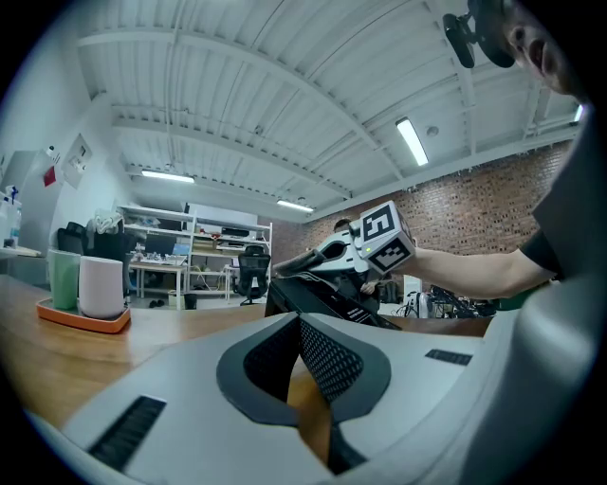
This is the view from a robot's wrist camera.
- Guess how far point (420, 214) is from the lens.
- 251 centimetres
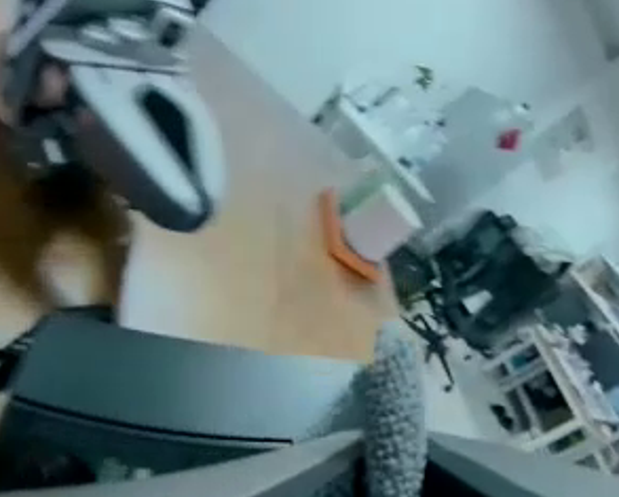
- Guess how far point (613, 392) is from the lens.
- 157 centimetres
